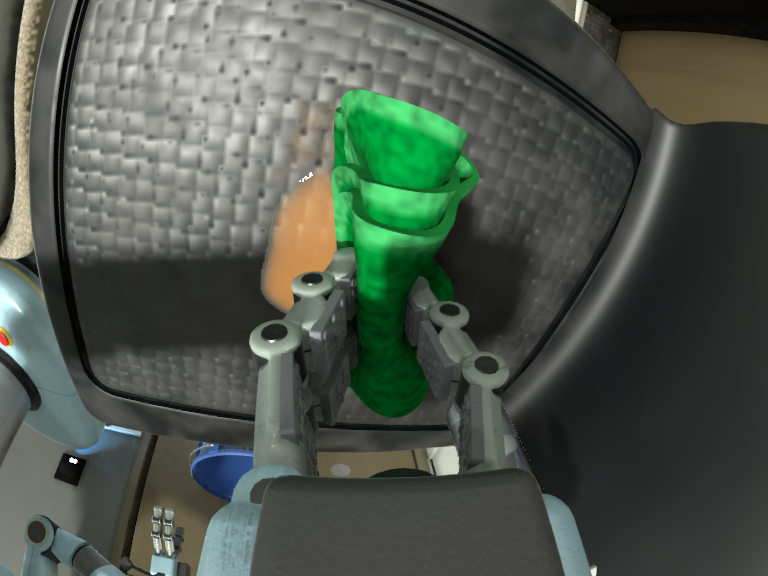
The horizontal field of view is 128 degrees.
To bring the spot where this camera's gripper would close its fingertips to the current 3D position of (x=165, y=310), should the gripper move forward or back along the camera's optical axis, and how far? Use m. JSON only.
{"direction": "forward", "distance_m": 0.043}

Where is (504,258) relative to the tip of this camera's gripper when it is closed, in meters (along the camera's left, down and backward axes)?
(-0.077, -0.025, -0.062)

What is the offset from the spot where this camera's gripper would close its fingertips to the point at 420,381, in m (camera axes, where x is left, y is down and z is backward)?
(-0.017, 0.035, -0.002)

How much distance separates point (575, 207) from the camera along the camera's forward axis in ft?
0.638

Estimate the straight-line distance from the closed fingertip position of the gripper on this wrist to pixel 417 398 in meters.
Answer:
0.050

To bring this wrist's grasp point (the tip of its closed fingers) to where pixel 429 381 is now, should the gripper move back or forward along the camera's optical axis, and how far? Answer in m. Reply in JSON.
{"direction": "back", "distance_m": 0.029}

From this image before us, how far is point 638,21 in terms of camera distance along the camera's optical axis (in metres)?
0.386

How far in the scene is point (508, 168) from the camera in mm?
176

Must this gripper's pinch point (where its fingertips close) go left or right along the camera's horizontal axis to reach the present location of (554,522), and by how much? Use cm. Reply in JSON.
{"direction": "right", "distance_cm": 3.0}

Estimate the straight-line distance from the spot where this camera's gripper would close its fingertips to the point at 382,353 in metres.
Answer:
0.024

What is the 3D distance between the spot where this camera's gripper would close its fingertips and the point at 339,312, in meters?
0.040

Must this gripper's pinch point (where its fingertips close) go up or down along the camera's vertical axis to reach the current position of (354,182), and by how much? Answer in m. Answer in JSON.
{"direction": "up", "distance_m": 0.048}

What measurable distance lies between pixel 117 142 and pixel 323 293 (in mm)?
144

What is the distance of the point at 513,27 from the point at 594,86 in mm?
63

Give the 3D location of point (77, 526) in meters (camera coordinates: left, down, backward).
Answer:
(0.795, 0.619, -0.475)

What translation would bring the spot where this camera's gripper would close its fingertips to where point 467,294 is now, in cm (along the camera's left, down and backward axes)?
(-5.5, -0.2, -7.2)

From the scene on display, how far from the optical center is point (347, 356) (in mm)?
127

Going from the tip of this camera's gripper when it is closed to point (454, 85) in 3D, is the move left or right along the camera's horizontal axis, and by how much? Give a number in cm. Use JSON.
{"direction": "right", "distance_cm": 3.6}

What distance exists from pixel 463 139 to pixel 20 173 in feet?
1.503

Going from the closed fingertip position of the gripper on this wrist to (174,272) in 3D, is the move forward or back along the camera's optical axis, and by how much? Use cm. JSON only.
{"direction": "forward", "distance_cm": 3.1}
